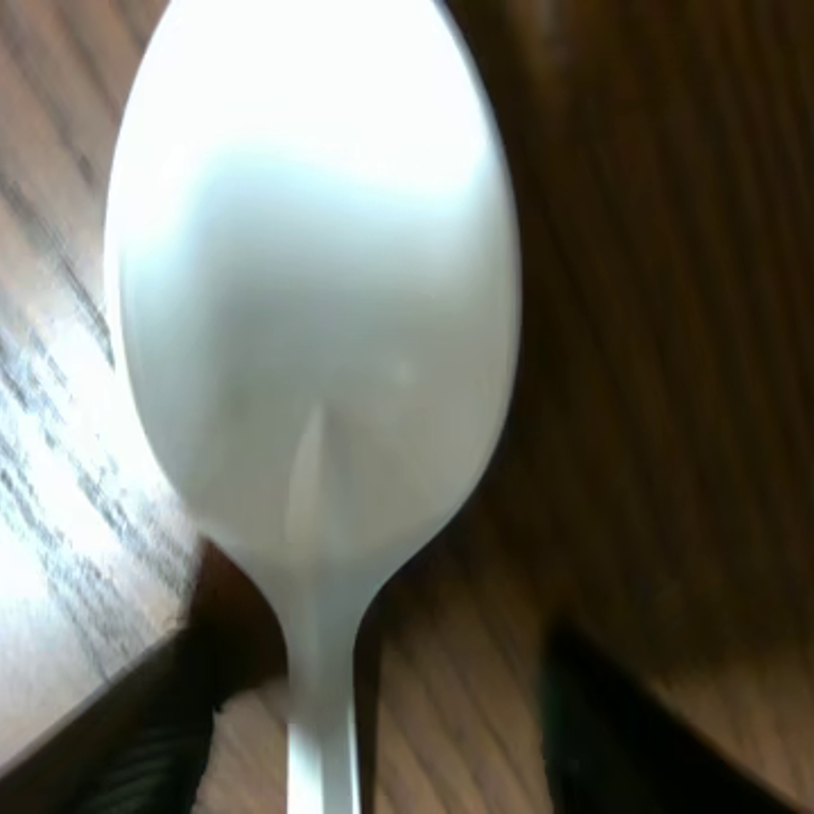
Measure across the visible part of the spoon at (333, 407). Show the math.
True size ≈ 3.6 cm
Edges: (136, 407), (505, 407)
Apparent size = 505 − 136 = 369 px
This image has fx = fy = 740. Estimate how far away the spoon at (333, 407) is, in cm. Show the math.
Distance = focal length × true size ÷ apparent size = 740 × 3.6 ÷ 369 = 7.2 cm
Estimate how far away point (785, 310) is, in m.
0.078
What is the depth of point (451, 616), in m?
0.092
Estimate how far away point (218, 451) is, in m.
0.074
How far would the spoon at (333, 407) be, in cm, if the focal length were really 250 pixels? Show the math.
Distance = focal length × true size ÷ apparent size = 250 × 3.6 ÷ 369 = 2.4 cm
